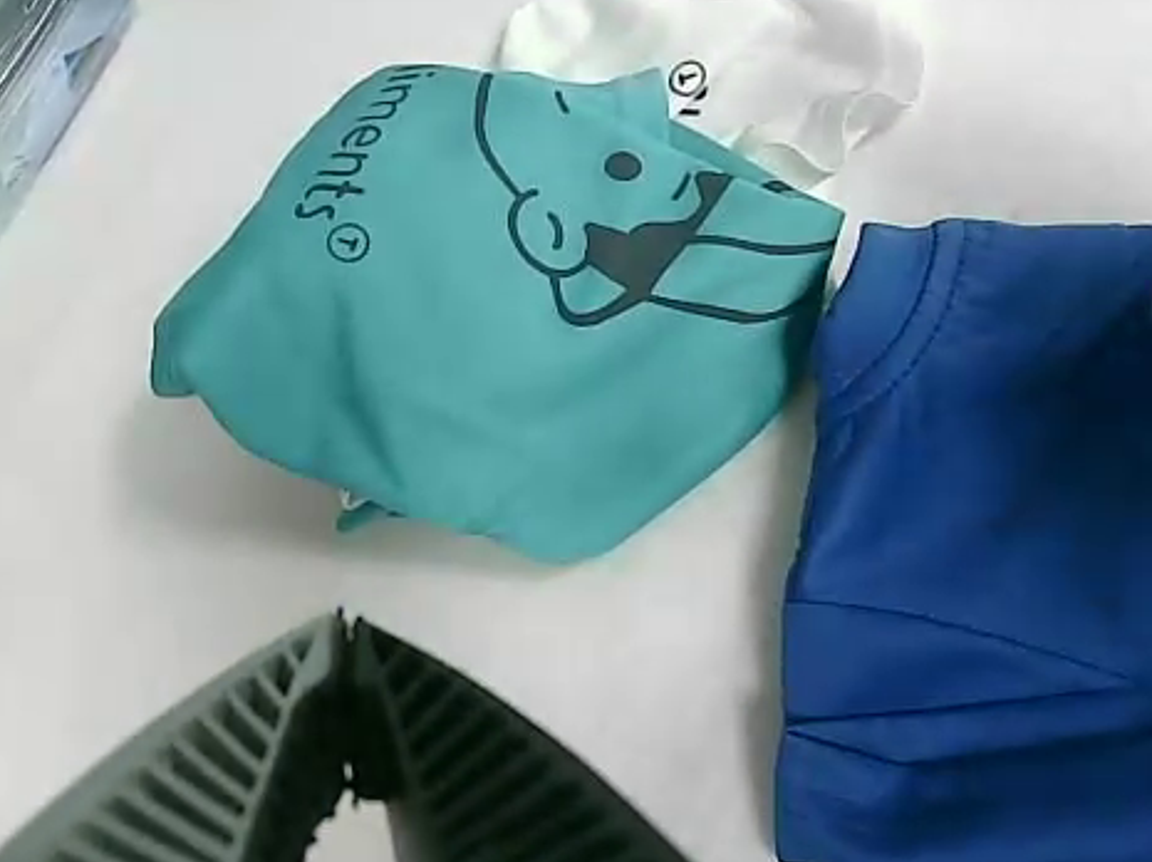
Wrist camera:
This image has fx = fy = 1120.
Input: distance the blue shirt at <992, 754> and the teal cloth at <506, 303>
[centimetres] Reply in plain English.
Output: The teal cloth at <506, 303> lies at a distance from the blue shirt at <992, 754> of about 16.1 centimetres.
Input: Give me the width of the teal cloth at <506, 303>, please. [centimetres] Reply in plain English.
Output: The width across the teal cloth at <506, 303> works out to 16.0 centimetres.
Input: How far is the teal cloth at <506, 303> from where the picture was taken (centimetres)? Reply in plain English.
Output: Seen from the camera, the teal cloth at <506, 303> lies at a depth of 30.9 centimetres.
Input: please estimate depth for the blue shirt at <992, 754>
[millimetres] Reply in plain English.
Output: The blue shirt at <992, 754> appears at a camera distance of 257 millimetres.
